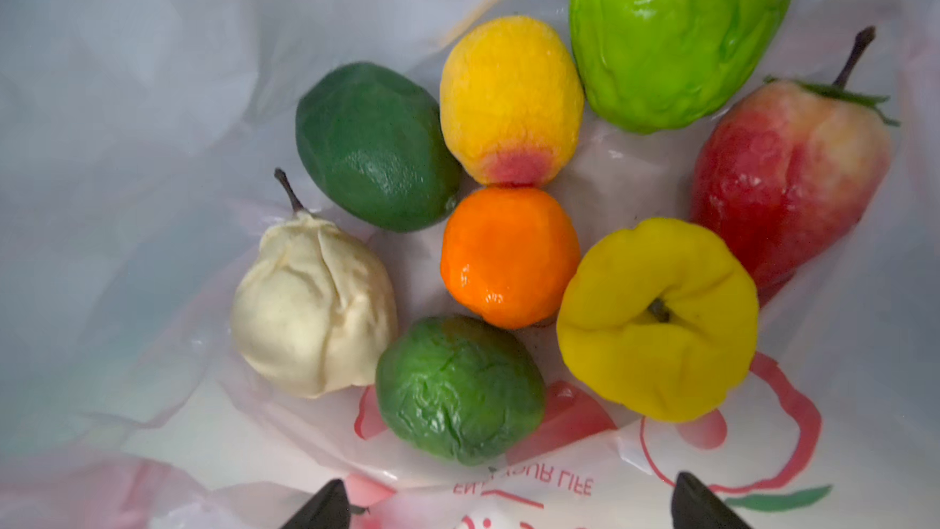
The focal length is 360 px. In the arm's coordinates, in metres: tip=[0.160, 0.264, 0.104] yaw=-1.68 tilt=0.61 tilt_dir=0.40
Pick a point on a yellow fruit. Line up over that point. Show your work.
Yellow fruit: pixel (509, 86)
Going straight down, the gripper lands at: (559, 405)
Offset right in the image: about -0.009 m
Offset up in the image: about 0.124 m
Image right, in the arm's axes = (cos(yaw), sin(yaw)) = (cos(-1.68), sin(-1.68)) = (-0.109, -0.994)
Image up, in the arm's axes = (-sin(yaw), cos(yaw)) = (0.994, -0.109)
Move = offset right * image right + offset up * image up = -0.009 * (-0.109, -0.994) + 0.124 * (0.994, -0.109) = (0.124, -0.005) m
New position = tip + move = (0.160, 0.264) + (0.124, -0.005) = (0.284, 0.259) m
Length of the move = sqrt(0.124^2 + (-0.005)^2) = 0.124 m
Lined up to begin with (within 0.02 m)? 0.124 >= 0.02, so no
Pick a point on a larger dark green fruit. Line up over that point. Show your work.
Larger dark green fruit: pixel (377, 157)
Going straight down, the gripper lands at: (559, 405)
Offset right in the image: about -0.068 m
Offset up in the image: about 0.105 m
Image right, in the arm's axes = (cos(yaw), sin(yaw)) = (cos(-1.68), sin(-1.68)) = (-0.109, -0.994)
Image up, in the arm's axes = (-sin(yaw), cos(yaw)) = (0.994, -0.109)
Move = offset right * image right + offset up * image up = -0.068 * (-0.109, -0.994) + 0.105 * (0.994, -0.109) = (0.112, 0.056) m
New position = tip + move = (0.160, 0.264) + (0.112, 0.056) = (0.272, 0.320) m
Length of the move = sqrt(0.112^2 + 0.056^2) = 0.125 m
Lined up to begin with (within 0.02 m)? 0.125 >= 0.02, so no
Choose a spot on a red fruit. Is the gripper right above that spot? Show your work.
Red fruit: pixel (795, 155)
Going straight down, the gripper lands at: (559, 405)
Offset right in the image: about 0.087 m
Offset up in the image: about 0.093 m
Image right, in the arm's axes = (cos(yaw), sin(yaw)) = (cos(-1.68), sin(-1.68)) = (-0.109, -0.994)
Image up, in the arm's axes = (-sin(yaw), cos(yaw)) = (0.994, -0.109)
Move = offset right * image right + offset up * image up = 0.087 * (-0.109, -0.994) + 0.093 * (0.994, -0.109) = (0.083, -0.097) m
New position = tip + move = (0.160, 0.264) + (0.083, -0.097) = (0.243, 0.167) m
Length of the move = sqrt(0.083^2 + (-0.097)^2) = 0.128 m
Lined up (within 0.02 m)? 0.128 >= 0.02, so no
